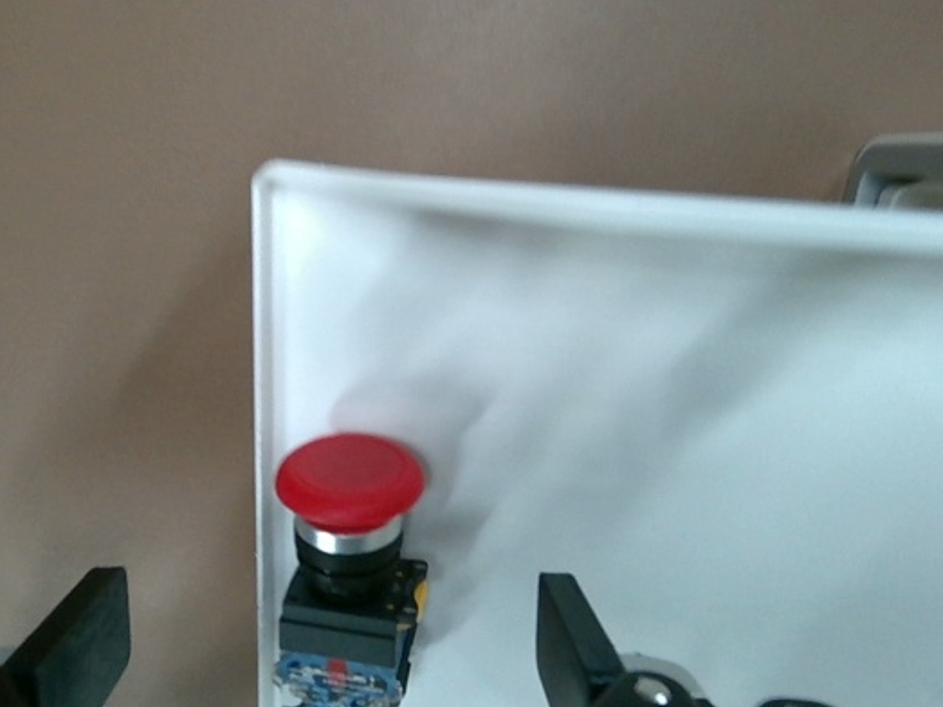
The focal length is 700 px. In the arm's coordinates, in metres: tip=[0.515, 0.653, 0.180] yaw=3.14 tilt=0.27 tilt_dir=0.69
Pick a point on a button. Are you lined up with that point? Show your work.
Button: at (348, 578)
Going straight down, the gripper lands at: (360, 538)
Error right in the picture ≈ -0.005 m
Error up in the picture ≈ -0.014 m
Picture right, in the arm's axes = (cos(yaw), sin(yaw)) = (cos(3.14), sin(3.14)) = (-1.000, 0.002)
Picture up, in the arm's axes = (-sin(yaw), cos(yaw)) = (-0.002, -1.000)
Move = error right × picture right + error up × picture up = -0.005 × (-1.000, 0.002) + (-0.014) × (-0.002, -1.000) = (0.005, 0.014) m
Target = tip + move = (0.515, 0.653) + (0.005, 0.014) = (0.520, 0.667) m
Distance to move = √(0.005² + 0.014²) = 0.015 m
Lined up (within 0.02 m)? 0.015 < 0.02, so yes
